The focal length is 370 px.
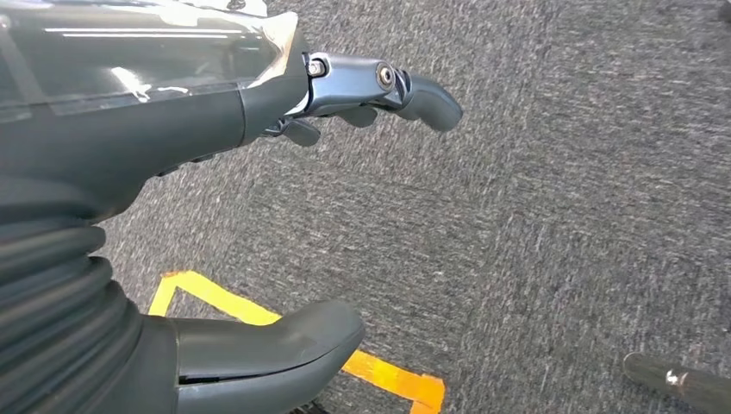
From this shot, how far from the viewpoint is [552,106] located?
1.830 feet

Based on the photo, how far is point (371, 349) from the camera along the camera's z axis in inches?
21.69

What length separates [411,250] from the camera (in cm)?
56.7

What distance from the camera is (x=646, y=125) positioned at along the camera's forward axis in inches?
20.47

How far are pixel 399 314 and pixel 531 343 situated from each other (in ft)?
0.602

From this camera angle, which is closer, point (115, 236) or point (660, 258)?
point (660, 258)

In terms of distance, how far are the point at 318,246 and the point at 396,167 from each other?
0.179 meters

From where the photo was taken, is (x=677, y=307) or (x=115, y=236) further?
(x=115, y=236)

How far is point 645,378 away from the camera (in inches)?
17.90

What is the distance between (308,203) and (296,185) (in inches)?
1.55

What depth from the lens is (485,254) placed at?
21.25 inches

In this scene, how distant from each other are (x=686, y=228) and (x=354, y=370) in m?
0.491

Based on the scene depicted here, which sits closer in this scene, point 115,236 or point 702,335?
point 702,335

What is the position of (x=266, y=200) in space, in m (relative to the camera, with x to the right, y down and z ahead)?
(-0.172, -0.006, 0.645)

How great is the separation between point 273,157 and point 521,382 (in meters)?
0.518

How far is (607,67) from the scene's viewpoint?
0.548 meters

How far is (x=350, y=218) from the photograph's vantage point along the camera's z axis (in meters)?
0.601

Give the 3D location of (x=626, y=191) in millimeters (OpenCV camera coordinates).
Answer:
(360, -17, 510)

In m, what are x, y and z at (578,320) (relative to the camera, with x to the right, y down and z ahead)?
(0.284, 0.155, 0.493)

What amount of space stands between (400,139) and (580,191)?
277 mm

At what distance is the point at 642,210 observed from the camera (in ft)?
1.641
